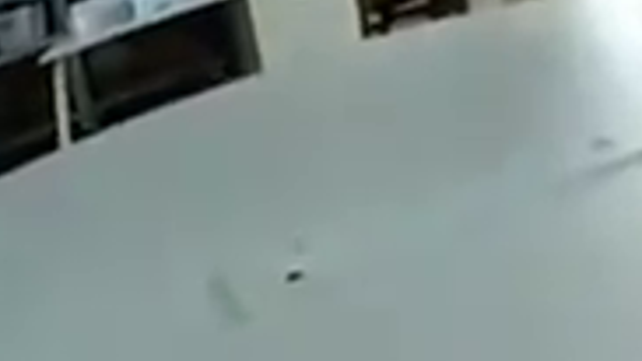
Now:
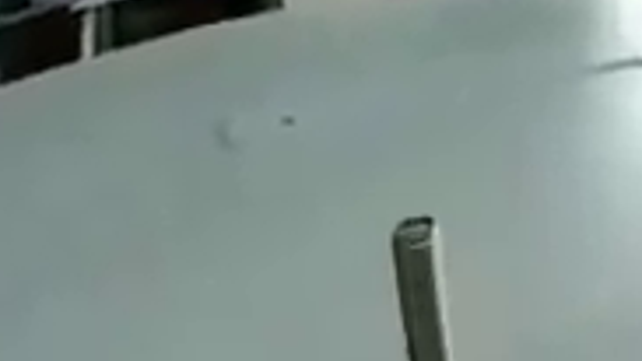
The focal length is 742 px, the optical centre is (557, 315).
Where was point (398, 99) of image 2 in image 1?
[406, 226]
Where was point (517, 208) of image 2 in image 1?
out of view
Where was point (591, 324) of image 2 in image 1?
out of view
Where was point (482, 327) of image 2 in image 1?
out of view
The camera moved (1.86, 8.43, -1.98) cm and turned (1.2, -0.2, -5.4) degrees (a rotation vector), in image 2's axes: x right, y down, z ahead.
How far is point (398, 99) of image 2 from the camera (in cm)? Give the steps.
In image 1: (406, 226)
Lens distortion: too large to triangulate
Depth ≈ 44.4 cm
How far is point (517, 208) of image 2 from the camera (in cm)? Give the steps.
In image 1: out of view, so can't triangulate
Depth ≈ 29.2 cm
